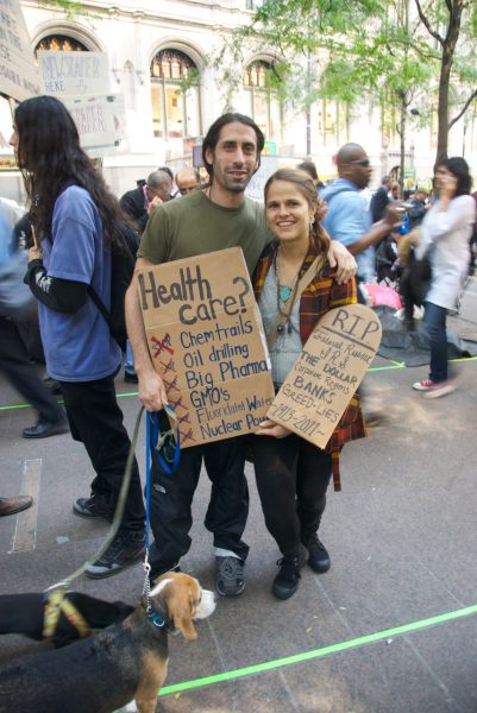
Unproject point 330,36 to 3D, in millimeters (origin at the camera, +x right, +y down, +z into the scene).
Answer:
(1987, -6955, 11984)

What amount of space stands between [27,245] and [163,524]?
230 centimetres

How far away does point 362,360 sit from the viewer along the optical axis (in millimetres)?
2182

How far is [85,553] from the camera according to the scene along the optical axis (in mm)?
2869

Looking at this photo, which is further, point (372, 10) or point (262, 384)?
point (372, 10)

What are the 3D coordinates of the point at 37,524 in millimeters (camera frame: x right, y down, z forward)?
(-1141, 955, 3135)

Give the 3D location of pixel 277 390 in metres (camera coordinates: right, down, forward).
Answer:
(0.16, 0.14, 2.32)

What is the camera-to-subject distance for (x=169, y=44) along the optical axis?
925 inches

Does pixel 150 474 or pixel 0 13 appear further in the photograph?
pixel 0 13

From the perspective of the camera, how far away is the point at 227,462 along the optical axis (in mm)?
2492

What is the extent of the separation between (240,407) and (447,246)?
10.4ft

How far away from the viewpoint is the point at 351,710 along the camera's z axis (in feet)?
6.45

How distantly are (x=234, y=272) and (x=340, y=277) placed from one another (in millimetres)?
416

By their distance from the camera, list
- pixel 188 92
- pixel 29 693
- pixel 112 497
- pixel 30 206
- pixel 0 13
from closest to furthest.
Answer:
pixel 29 693
pixel 30 206
pixel 112 497
pixel 0 13
pixel 188 92

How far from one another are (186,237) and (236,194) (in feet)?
0.85

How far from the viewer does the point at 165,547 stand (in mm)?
2377

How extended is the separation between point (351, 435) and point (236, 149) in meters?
1.27

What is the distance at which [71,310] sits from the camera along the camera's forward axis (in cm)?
237

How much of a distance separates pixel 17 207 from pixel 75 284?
11.4 feet

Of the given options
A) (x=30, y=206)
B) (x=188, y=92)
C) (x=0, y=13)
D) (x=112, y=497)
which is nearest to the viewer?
(x=30, y=206)

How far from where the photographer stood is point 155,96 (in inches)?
962

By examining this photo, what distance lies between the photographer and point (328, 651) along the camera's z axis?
7.24 feet

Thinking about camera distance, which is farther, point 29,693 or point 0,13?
point 0,13
